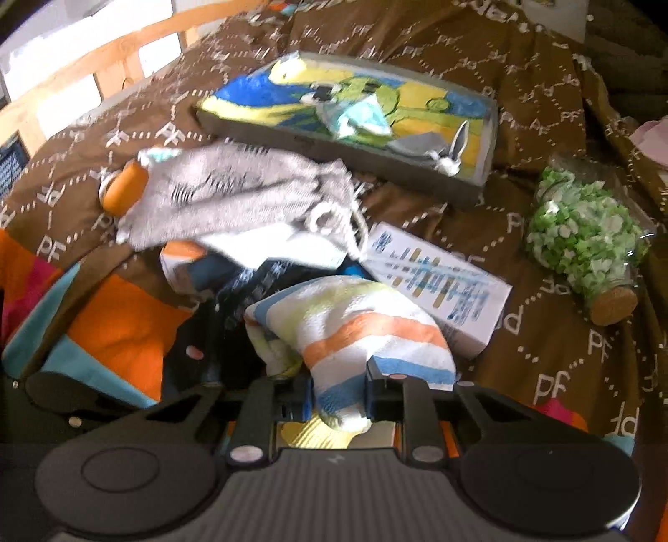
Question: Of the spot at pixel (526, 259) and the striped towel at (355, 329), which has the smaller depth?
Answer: striped towel at (355, 329)

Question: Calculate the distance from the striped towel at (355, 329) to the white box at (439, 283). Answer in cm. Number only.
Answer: 10.5

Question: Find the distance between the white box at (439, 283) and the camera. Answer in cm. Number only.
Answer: 20.6

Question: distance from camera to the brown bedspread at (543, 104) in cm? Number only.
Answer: 33.6

